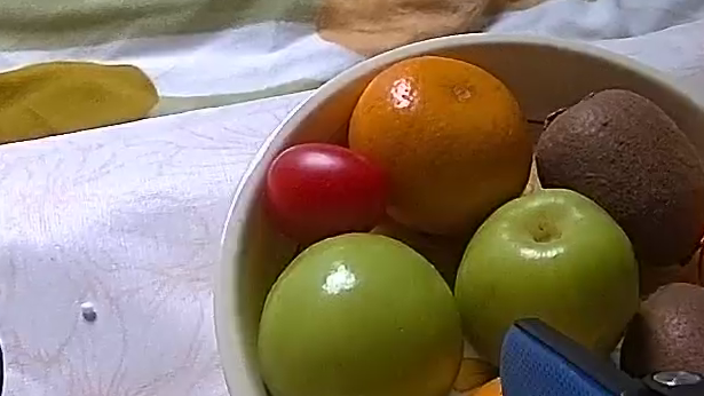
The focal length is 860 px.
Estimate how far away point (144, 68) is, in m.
0.574
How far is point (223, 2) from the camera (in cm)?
60.0
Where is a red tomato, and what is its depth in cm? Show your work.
Pixel: (318, 190)
Edge pixels: (264, 202), (384, 177)
Apparent span = sqrt((384 - 264)^2 + (202 - 177)^2) = 123 px
True span: about 3.6 cm
Distance from the camera = focal length * true span / apparent span = 860 * 3.6 / 123 = 25.2 cm
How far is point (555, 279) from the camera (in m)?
0.216
